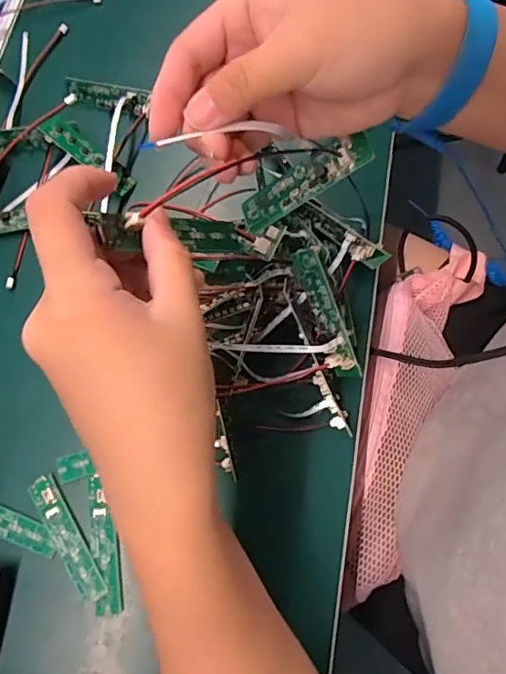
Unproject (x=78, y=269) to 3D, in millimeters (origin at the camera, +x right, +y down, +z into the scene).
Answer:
(-58, -23, 170)

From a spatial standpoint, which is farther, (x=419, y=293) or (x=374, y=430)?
(x=419, y=293)

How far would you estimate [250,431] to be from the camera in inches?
13.96

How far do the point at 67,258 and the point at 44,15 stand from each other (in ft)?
1.31

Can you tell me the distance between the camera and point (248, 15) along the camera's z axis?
0.20 meters

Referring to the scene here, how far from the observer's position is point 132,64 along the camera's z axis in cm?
45.7

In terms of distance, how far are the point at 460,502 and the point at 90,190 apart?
0.25 meters

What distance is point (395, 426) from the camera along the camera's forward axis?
40.8cm

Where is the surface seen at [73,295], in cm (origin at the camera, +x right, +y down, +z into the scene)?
(-5.9, -1.4, 16.8)

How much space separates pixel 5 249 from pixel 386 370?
12.22 inches

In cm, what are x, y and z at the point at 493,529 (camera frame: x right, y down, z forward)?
(11.2, 8.9, 24.6)

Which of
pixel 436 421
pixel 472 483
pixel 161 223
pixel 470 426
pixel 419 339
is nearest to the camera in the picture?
pixel 161 223

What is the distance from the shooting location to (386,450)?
1.323 feet

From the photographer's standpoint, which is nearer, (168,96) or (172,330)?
(172,330)

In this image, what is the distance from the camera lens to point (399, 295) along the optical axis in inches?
17.65

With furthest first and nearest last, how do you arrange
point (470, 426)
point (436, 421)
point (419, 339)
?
point (419, 339) > point (436, 421) > point (470, 426)

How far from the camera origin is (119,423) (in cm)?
19.0

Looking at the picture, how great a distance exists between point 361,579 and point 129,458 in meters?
0.27

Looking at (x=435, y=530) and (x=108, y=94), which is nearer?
(x=435, y=530)

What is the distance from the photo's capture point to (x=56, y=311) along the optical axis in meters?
0.17

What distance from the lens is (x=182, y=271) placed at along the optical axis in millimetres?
199

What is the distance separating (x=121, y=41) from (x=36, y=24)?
0.07 metres

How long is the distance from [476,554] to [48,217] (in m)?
0.23
